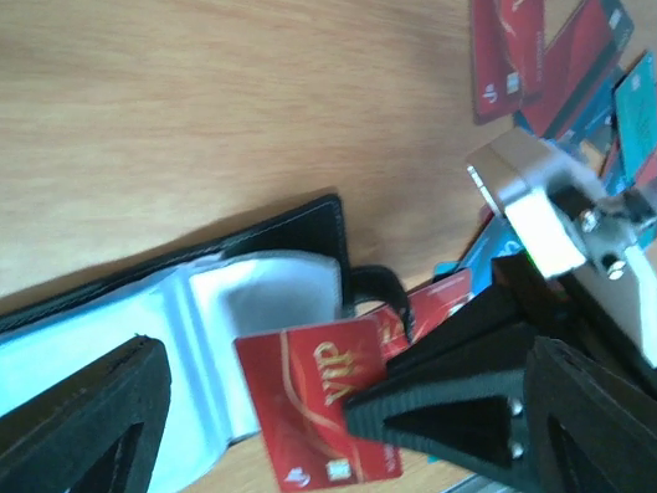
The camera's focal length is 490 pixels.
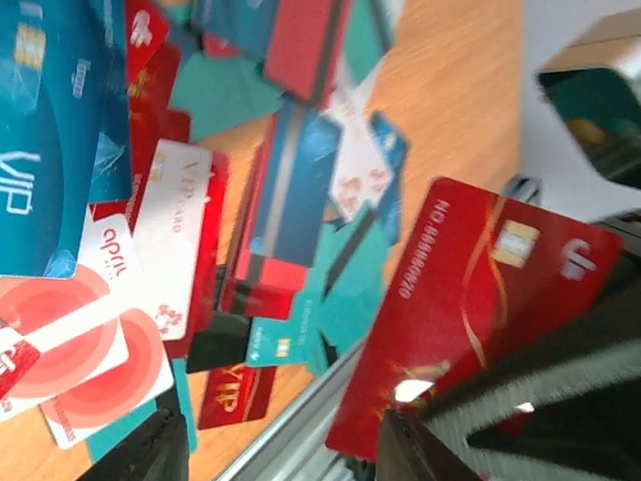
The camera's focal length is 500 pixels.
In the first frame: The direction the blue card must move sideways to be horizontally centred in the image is left.
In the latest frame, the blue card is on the left.
